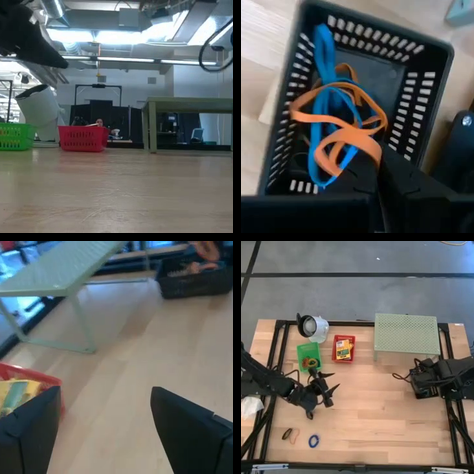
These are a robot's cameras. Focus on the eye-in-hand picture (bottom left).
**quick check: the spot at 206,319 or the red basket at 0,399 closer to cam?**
red basket at 0,399

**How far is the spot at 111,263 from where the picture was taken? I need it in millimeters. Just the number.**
681

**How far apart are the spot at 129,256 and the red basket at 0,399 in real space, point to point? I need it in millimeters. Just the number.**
607

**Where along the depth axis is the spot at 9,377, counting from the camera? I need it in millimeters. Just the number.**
329

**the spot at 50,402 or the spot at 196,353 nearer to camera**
spot at 50,402

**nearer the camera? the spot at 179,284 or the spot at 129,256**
spot at 179,284

